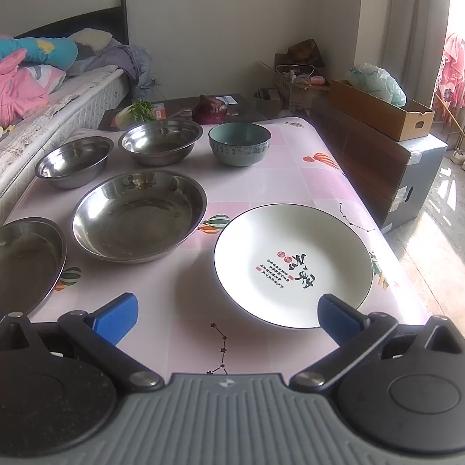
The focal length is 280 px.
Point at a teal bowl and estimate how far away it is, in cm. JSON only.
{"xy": [232, 150], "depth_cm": 47.3}
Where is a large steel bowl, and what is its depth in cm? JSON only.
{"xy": [154, 143], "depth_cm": 57.1}
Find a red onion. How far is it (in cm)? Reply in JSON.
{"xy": [211, 111], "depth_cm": 73.5}
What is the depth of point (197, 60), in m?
1.73
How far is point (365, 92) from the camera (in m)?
0.89
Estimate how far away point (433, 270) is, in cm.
94.1
